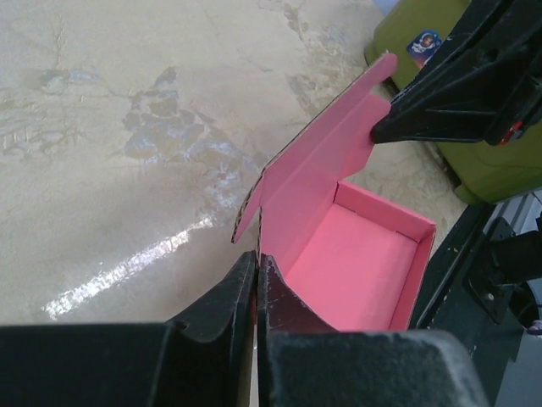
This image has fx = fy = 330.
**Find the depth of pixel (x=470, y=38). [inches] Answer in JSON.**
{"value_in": 7.8}

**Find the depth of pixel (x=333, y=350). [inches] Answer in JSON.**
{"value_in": 1.3}

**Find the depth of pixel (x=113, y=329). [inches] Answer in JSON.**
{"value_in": 1.3}

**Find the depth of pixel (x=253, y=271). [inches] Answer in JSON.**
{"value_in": 4.7}

